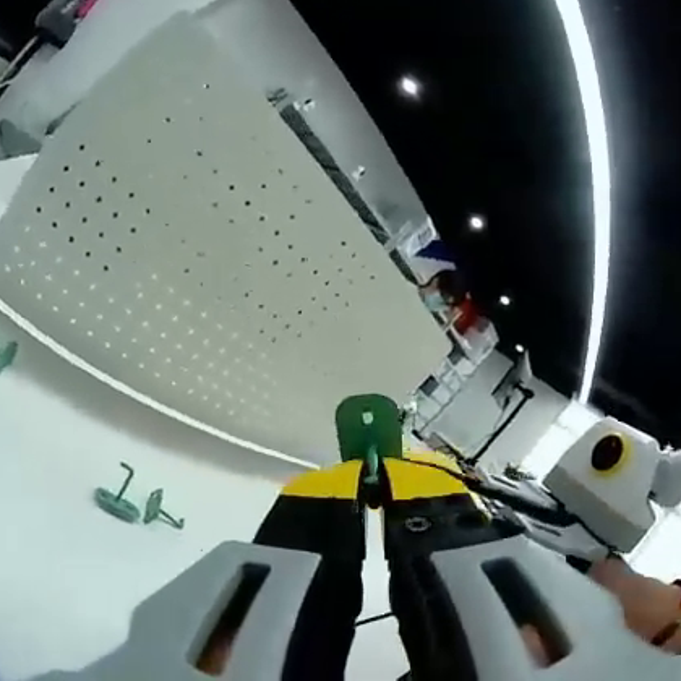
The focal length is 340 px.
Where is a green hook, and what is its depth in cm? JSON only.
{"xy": [367, 425], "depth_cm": 12.2}
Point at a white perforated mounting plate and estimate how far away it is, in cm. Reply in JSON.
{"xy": [188, 268], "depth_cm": 34.0}
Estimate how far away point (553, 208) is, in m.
2.724
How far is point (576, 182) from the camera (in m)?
2.287
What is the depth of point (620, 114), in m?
1.483
